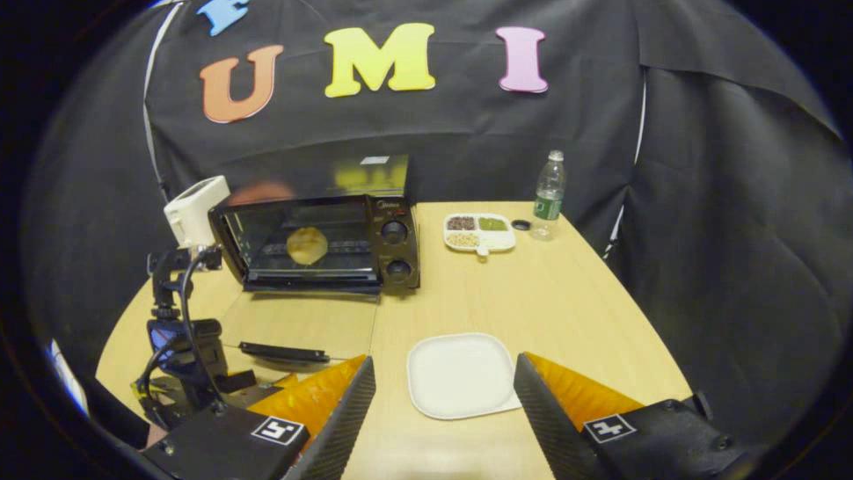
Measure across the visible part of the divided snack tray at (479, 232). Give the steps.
Physical size ~ 15.9 cm
Edge pixels: (443, 234), (514, 234)
Size in the image = 514 - 443 = 71 px
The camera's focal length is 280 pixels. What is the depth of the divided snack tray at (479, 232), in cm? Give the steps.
Depth = focal length * physical size / size in the image = 280 * 15.9 / 71 = 62.7 cm
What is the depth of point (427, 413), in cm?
28.4
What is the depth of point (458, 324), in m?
0.42
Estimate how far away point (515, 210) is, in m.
0.74
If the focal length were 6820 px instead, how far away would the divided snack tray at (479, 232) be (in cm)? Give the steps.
Depth = focal length * physical size / size in the image = 6820 * 15.9 / 71 = 1527.3 cm
